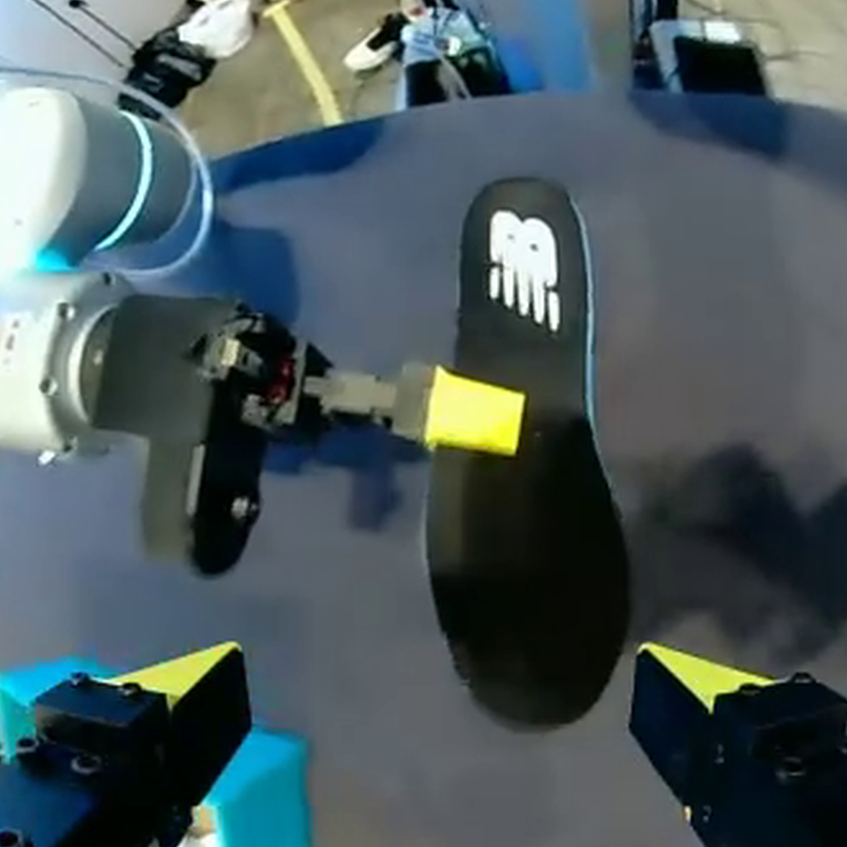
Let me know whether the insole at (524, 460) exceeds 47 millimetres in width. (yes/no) yes
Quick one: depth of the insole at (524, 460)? approx. 0.216 metres
